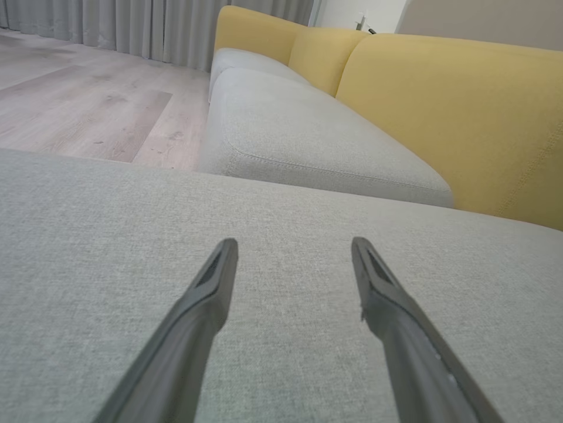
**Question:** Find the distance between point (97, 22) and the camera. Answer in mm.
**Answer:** 2849

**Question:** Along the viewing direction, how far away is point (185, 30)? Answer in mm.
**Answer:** 3023

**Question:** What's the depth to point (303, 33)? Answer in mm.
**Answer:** 2224

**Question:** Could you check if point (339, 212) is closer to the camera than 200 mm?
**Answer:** No.

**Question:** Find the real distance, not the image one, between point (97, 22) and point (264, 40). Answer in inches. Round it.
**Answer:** 69

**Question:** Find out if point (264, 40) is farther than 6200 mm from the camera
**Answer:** No.

